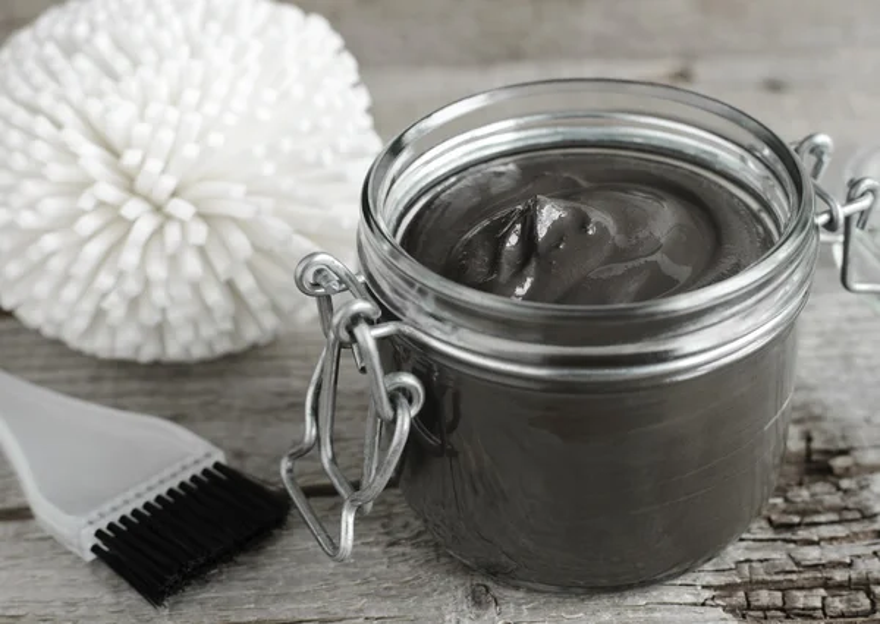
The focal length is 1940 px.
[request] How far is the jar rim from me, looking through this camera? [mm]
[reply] 340
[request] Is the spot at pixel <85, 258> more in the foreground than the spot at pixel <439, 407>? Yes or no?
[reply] No
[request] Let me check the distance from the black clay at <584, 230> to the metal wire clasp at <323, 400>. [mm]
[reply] 60
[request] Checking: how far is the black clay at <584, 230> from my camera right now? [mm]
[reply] 369
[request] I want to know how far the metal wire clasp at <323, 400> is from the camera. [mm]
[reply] 376
